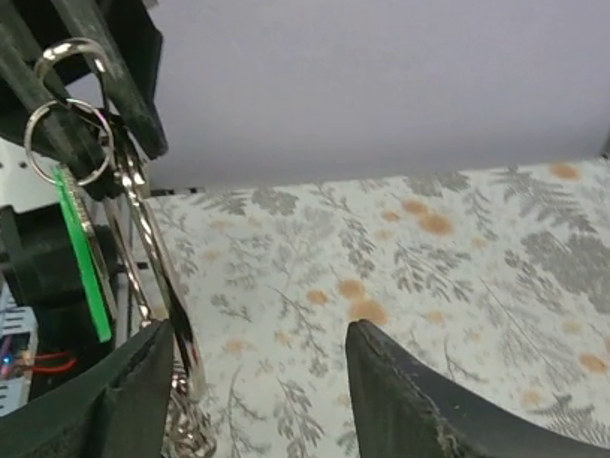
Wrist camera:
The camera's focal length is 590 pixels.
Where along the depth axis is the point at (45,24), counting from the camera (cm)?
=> Close to 13.2 cm.
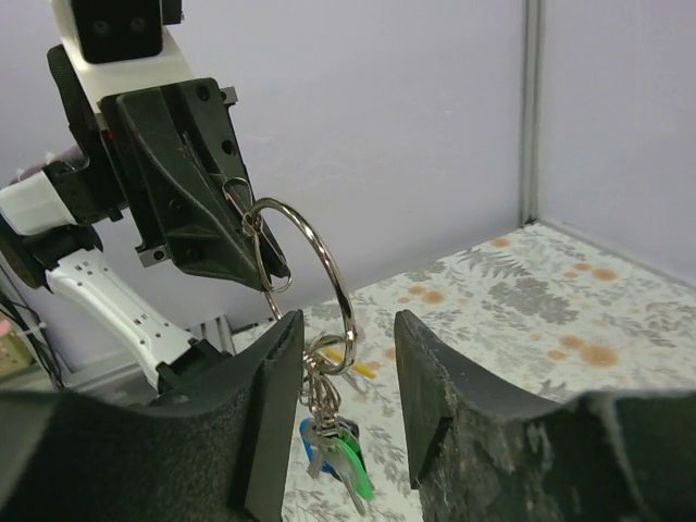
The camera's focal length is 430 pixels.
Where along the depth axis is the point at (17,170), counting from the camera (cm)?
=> Close to 60.9 cm.
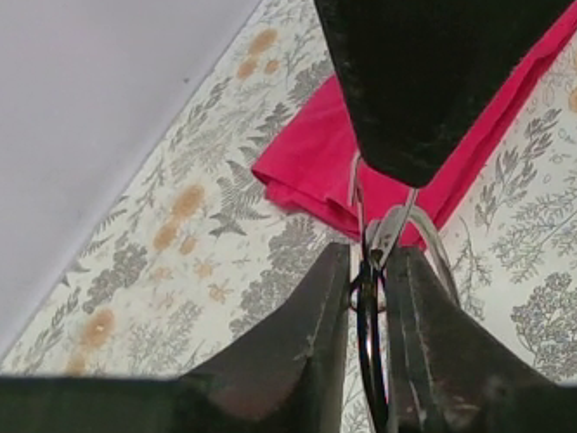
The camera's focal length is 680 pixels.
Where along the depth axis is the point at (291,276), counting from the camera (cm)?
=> Close to 55.5 cm.
